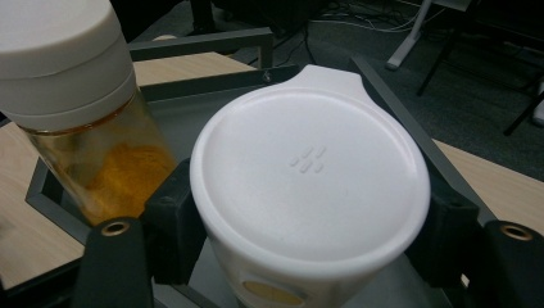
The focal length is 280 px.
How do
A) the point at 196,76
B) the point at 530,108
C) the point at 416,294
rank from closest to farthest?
the point at 416,294, the point at 196,76, the point at 530,108

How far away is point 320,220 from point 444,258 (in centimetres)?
3.7

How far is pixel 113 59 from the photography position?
113 mm

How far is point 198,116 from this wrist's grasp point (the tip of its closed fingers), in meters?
0.181

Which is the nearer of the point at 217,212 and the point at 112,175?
the point at 217,212

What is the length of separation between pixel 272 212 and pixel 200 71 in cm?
51.1

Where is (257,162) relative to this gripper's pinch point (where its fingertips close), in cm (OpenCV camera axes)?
(-1.2, -0.4, -4.3)

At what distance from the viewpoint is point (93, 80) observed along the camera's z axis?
10.8 centimetres

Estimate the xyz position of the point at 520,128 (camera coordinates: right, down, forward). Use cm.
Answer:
(160.8, -16.0, 179.0)

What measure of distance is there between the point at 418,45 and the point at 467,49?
1.371 ft

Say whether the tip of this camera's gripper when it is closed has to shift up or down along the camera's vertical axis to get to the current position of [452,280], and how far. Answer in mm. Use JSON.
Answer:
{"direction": "down", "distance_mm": 27}

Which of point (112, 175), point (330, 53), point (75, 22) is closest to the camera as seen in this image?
point (75, 22)

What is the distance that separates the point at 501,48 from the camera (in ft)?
7.875

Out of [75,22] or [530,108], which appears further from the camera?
[530,108]

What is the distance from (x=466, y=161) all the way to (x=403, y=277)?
296 millimetres

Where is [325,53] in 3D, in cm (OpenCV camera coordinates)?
(44.6, -83.4, 231.1)

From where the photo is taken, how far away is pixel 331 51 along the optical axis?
2.324 metres

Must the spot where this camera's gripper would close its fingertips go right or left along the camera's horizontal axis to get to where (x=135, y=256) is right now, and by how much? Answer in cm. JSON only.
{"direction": "left", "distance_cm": 3.6}

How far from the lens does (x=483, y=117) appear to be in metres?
1.851

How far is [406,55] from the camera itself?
2.280 metres

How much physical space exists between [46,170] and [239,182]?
193mm

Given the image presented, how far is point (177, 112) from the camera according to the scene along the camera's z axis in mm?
269

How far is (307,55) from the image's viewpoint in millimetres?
2268

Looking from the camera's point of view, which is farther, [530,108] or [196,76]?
[530,108]

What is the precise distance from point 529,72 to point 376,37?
1214mm

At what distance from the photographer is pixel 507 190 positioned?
1.195 feet

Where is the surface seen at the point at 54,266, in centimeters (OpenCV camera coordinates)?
(-21.6, 11.2, 27.5)
